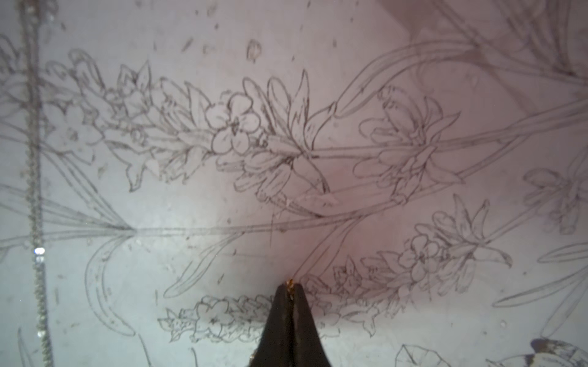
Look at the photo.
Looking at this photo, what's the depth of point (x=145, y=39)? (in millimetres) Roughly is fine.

75 mm

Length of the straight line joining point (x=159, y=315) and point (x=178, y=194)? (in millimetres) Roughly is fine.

57 mm

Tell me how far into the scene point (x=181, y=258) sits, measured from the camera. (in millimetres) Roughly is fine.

92 mm

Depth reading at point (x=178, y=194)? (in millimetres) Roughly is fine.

86 mm

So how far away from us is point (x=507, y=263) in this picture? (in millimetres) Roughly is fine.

101 mm

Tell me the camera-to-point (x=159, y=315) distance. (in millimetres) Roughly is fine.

97 mm

